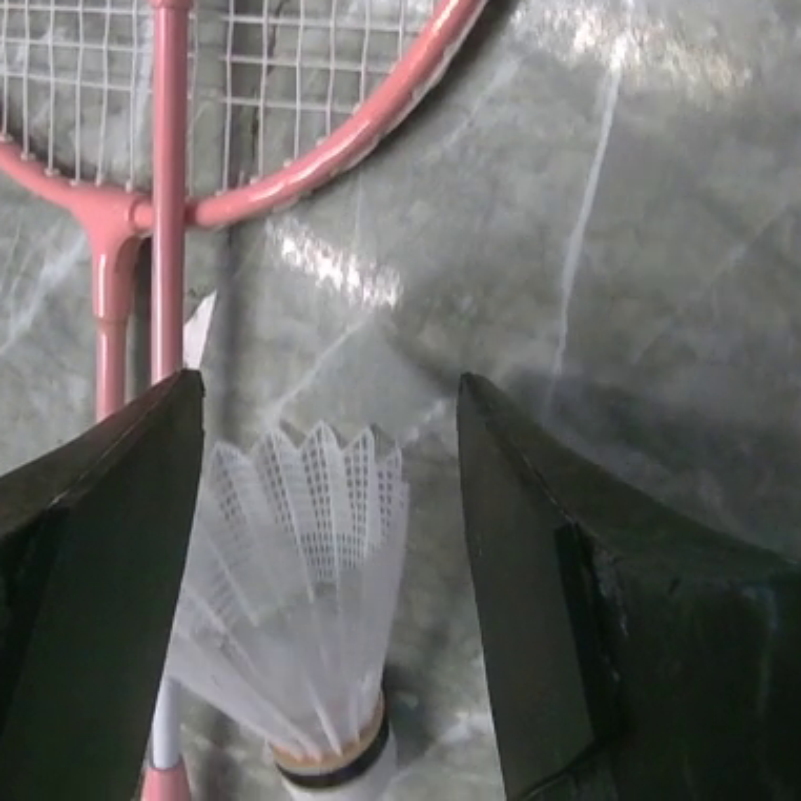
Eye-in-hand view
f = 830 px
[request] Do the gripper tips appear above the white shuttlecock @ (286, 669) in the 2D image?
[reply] Yes.
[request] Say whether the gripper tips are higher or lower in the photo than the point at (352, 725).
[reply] Higher.
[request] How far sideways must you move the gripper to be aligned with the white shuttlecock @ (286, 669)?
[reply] Left: 0.8 cm.
